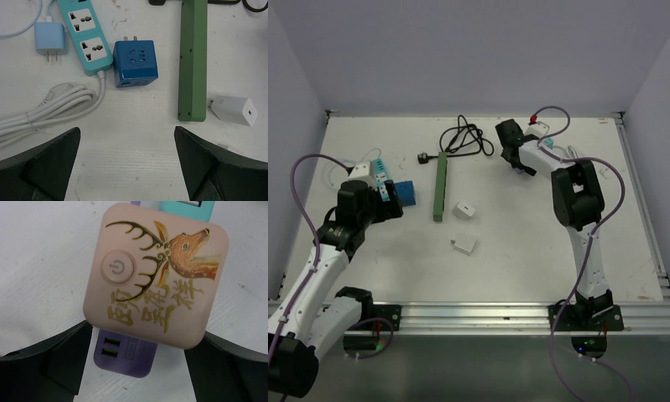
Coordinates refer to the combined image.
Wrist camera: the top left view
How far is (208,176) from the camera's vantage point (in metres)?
0.082

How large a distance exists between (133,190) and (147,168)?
4.3cm

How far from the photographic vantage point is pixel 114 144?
0.275 m

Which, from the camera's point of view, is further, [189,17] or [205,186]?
[189,17]

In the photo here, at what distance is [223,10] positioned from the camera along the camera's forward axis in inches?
14.12

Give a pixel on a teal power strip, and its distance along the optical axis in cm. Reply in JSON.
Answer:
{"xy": [86, 37], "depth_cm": 25.1}

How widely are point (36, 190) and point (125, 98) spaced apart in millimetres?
215

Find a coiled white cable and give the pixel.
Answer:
(54,104)

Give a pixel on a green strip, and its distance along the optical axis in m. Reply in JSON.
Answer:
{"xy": [192, 58], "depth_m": 0.276}

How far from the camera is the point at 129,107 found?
11.30 inches

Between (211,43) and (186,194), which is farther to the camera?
(211,43)

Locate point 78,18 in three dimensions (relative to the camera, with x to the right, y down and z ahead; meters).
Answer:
(-0.090, -0.129, 0.251)

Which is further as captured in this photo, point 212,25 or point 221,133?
point 212,25

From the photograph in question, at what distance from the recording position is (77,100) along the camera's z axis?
232 mm

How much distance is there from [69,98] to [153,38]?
0.193 meters

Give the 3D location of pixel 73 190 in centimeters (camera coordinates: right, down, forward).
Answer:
(-10.0, 13.8, 25.3)

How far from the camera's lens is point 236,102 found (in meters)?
0.272

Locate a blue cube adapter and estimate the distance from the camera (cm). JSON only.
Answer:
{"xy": [135, 62], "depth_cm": 23.6}

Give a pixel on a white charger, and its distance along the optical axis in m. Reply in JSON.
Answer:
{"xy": [234, 110], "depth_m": 0.267}

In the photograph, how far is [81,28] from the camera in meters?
0.251

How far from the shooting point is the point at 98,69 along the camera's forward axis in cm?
25.4

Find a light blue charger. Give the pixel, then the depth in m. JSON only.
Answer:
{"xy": [50, 38], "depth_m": 0.245}

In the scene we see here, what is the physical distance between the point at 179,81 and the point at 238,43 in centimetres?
17.7
